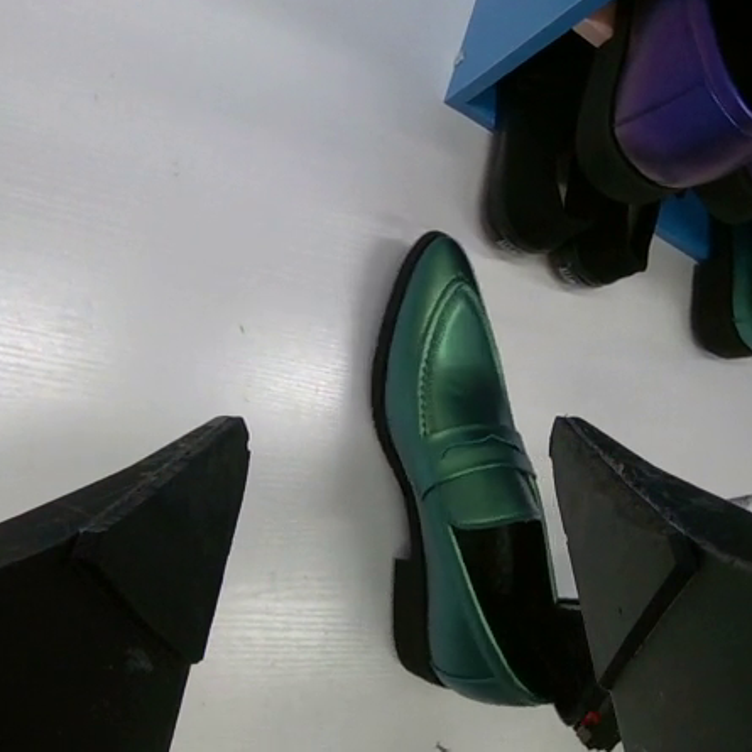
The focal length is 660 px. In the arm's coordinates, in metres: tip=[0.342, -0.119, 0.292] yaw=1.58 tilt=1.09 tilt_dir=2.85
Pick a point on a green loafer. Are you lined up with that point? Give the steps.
Green loafer: at (470, 590)
Where the gripper would land, going straight down: (185, 434)
Offset right in the picture: about 0.145 m
Offset up in the picture: about -0.090 m
Picture right, in the arm's axes = (cos(yaw), sin(yaw)) = (cos(1.58), sin(1.58)) = (-0.009, 1.000)
Picture up, in the arm's axes = (-sin(yaw), cos(yaw)) = (-1.000, -0.009)
Move = offset right * picture right + offset up * picture up = 0.145 * (-0.009, 1.000) + (-0.090) * (-1.000, -0.009) = (0.089, 0.146) m
Target = tip + move = (0.342, -0.119) + (0.089, 0.146) = (0.431, 0.027) m
Distance to move = sqrt(0.089^2 + 0.146^2) = 0.171 m
Lined up (within 0.02 m)? 0.171 >= 0.02, so no
